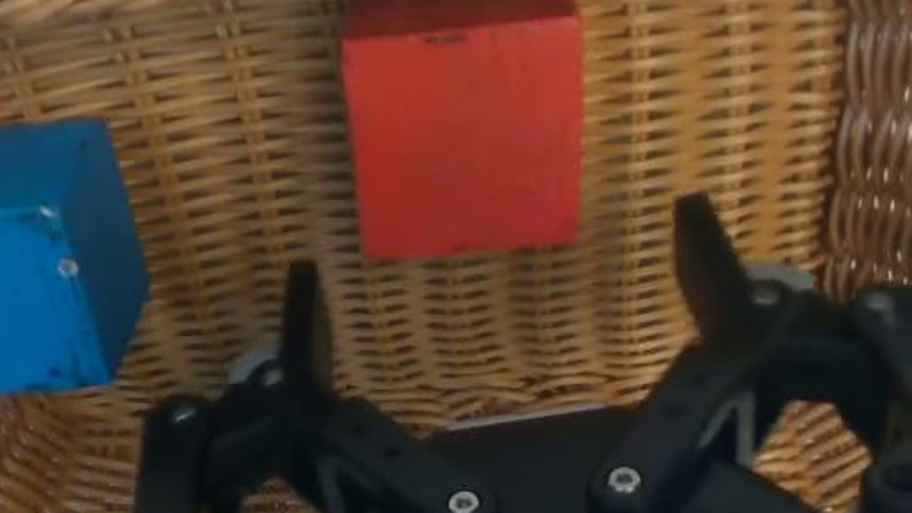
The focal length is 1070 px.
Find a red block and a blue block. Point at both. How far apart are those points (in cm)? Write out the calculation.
Red block: at (462, 108), depth: about 22.6 cm
Blue block: at (2, 253), depth: about 24.1 cm
Difference in the image plane: about 10.5 cm
Depth difference = 24.1 - 22.6 = 1.5 cm
Straight-line distance = sqrt(difference in the image plane^2 + depth difference^2) = sqrt(10.5^2 + 1.5^2) = 10.6 cm
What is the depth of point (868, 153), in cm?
28.2
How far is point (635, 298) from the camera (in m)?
0.317
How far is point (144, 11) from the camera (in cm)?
26.5
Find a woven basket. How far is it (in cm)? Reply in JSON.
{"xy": [225, 66], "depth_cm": 27.3}
